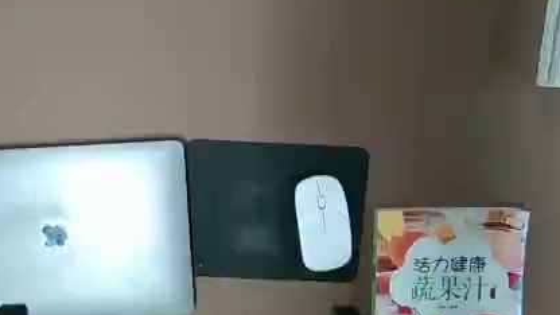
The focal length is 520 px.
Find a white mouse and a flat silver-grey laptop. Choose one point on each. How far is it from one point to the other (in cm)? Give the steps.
White mouse: at (322, 222), depth ≈ 58.1 cm
Flat silver-grey laptop: at (54, 233), depth ≈ 60.0 cm
Offset in the image plane ≈ 30.4 cm
Depth offset = 60.0 - 58.1 = 1.9 cm
Straight-line distance = √(offset in the image plane² + depth offset²) = √(30.4² + 1.9²) = 30.5 cm
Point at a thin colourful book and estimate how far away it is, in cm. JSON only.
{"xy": [450, 302], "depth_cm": 60.7}
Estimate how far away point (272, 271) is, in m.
0.616
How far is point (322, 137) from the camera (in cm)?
59.0
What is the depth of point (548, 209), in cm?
60.7
